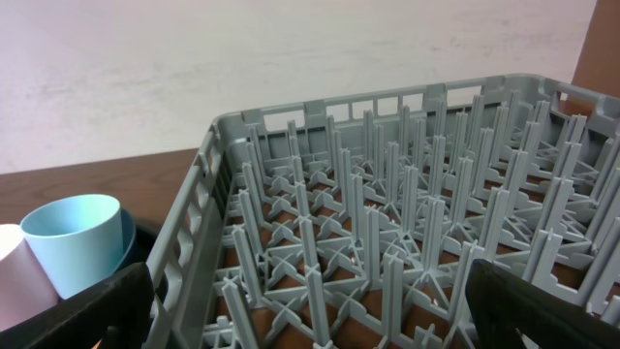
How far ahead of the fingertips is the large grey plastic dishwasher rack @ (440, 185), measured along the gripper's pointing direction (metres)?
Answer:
Approximately 0.261 metres.
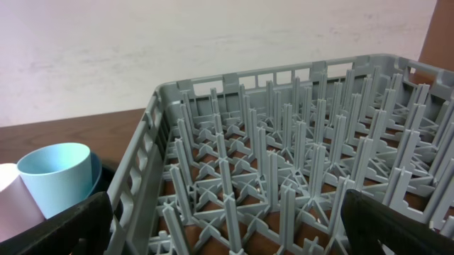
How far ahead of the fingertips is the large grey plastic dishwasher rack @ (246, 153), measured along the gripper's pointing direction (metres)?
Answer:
Approximately 0.265 metres.
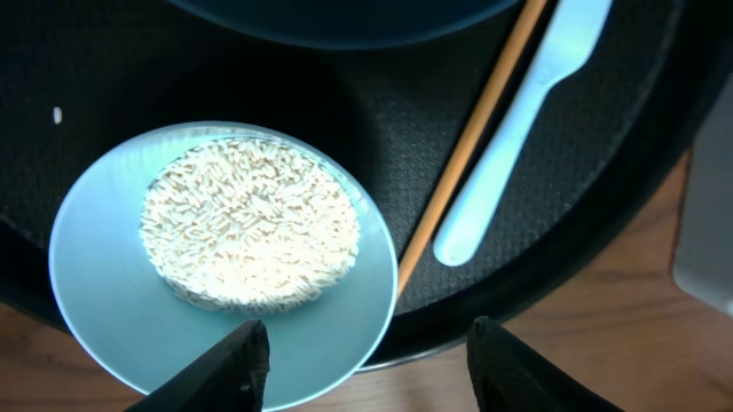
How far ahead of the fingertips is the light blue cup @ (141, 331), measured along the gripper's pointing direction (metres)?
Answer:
Approximately 0.043 metres.
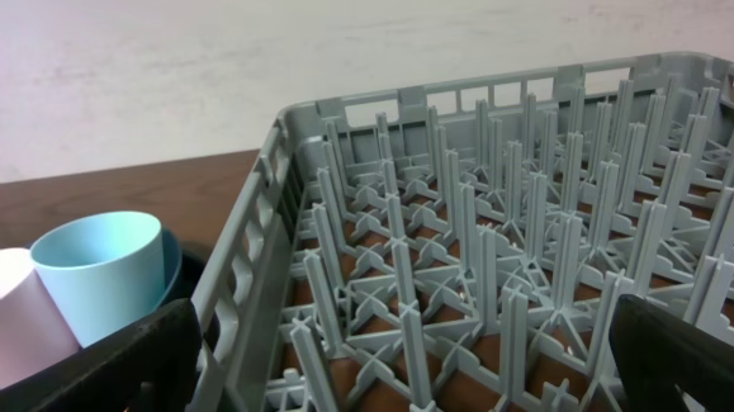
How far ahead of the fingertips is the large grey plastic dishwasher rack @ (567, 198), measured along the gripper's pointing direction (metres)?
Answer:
Approximately 0.262 metres.
